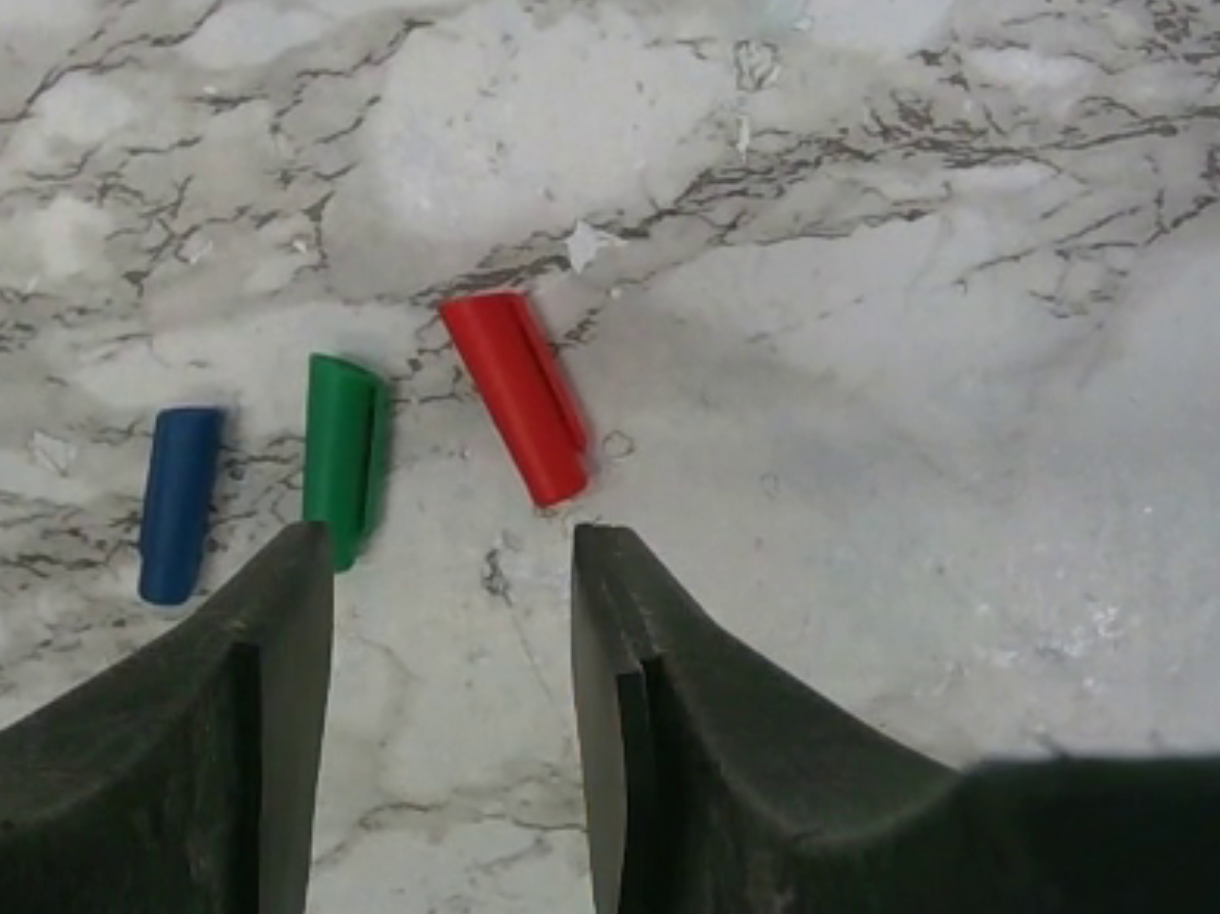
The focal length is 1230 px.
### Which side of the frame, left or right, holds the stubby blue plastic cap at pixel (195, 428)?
left

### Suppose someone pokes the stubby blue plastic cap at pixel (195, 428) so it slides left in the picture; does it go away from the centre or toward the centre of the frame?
away from the centre

